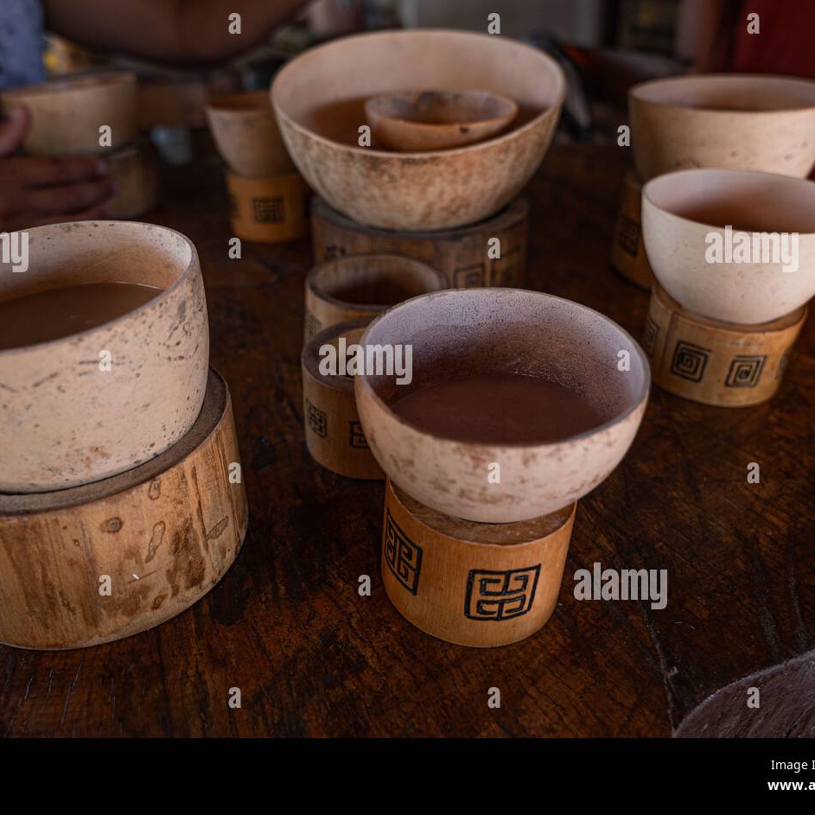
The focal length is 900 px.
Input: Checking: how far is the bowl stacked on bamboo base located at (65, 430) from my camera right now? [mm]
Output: 329 millimetres
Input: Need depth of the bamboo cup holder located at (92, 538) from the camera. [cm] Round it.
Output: 35 centimetres
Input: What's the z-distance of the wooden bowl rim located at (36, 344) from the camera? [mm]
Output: 319 millimetres
